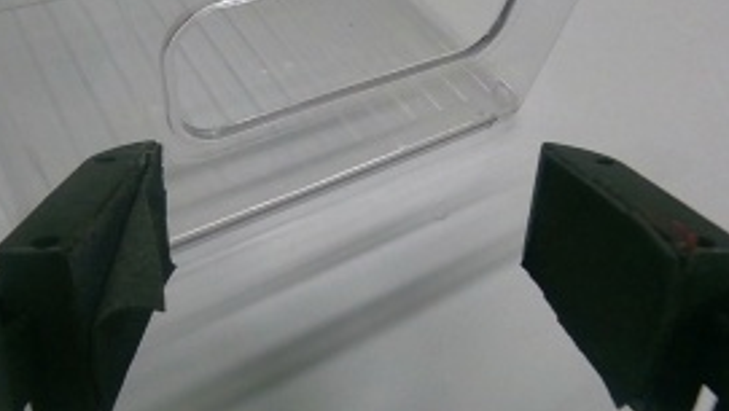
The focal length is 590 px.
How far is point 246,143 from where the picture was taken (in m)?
0.170

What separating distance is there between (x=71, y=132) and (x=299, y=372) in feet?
0.237

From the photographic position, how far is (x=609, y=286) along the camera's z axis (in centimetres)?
8.8

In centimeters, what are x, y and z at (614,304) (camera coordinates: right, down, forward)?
(3.6, 1.5, 8.7)

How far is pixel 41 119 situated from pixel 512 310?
118 millimetres

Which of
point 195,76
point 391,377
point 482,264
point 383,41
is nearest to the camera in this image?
point 391,377

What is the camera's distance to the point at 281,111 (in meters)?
0.172

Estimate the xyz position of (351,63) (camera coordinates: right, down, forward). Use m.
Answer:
(-0.005, -0.048, 0.200)

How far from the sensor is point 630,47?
0.236 m

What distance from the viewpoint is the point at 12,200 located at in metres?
0.106

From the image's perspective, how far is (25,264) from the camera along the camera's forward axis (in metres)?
0.068

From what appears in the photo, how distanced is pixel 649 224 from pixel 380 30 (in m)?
0.151

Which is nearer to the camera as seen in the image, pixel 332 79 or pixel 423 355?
pixel 423 355

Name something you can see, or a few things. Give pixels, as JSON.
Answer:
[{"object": "clear bin", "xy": [208, 20]}]

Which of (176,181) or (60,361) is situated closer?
(60,361)

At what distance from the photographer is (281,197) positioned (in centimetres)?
16.2

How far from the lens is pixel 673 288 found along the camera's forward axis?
7.7cm

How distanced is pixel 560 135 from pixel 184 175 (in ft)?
0.400
